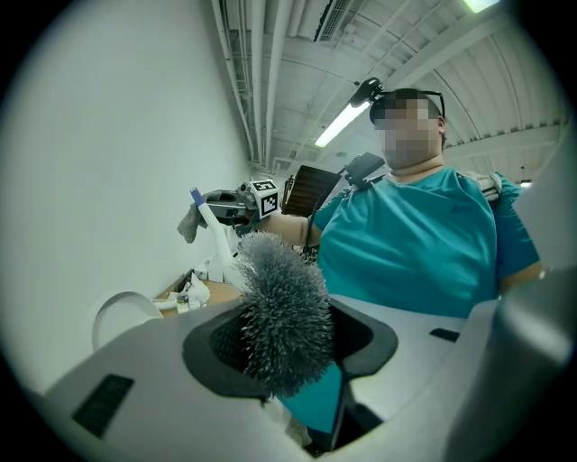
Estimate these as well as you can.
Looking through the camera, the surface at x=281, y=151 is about 2.94 m away.
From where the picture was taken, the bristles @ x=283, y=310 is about 0.08 m away.
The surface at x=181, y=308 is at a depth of 0.52 m.
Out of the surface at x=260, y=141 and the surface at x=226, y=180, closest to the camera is the surface at x=226, y=180.
